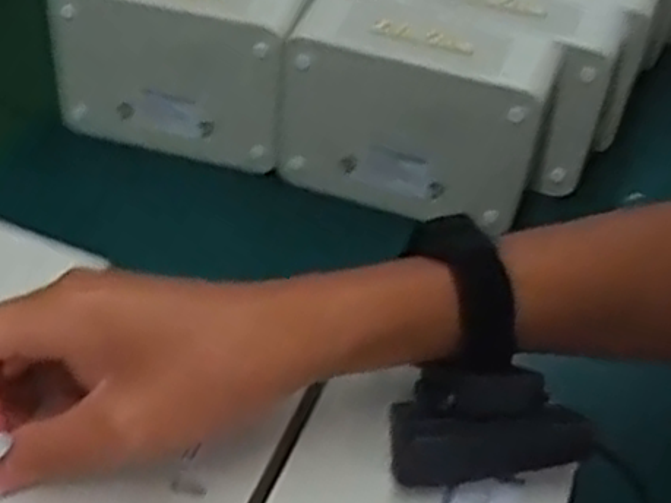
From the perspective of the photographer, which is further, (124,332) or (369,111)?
(369,111)

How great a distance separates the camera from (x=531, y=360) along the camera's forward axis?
1.298 ft

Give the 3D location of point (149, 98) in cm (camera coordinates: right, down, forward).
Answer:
(-10.9, -9.0, 57.8)

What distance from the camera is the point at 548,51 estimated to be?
1.745 feet

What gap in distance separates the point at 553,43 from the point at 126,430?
0.32 metres

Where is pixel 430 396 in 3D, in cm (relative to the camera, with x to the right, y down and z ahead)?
(3.5, 5.4, 37.3)

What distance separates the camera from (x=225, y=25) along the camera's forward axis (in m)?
0.53

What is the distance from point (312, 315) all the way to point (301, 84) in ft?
0.74

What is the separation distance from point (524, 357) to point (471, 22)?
217 millimetres

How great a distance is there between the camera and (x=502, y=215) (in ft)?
1.82

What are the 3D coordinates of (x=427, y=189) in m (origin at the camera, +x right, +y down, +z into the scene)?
(0.050, -0.034, 0.561)

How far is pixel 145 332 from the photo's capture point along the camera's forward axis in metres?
0.33

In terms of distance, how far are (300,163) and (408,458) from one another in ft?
0.81

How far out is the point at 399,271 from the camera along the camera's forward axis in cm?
37.4

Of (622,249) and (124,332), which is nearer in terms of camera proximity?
(124,332)

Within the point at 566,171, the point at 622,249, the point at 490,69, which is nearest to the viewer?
the point at 622,249

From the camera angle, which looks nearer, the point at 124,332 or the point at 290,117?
the point at 124,332

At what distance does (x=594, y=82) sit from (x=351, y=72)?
0.443 ft

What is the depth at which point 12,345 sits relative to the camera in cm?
33.6

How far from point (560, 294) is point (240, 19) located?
0.780 feet

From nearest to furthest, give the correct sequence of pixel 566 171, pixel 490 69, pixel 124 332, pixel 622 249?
1. pixel 124 332
2. pixel 622 249
3. pixel 490 69
4. pixel 566 171

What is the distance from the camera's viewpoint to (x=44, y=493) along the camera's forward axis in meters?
0.36

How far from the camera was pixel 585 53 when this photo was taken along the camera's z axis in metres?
0.54
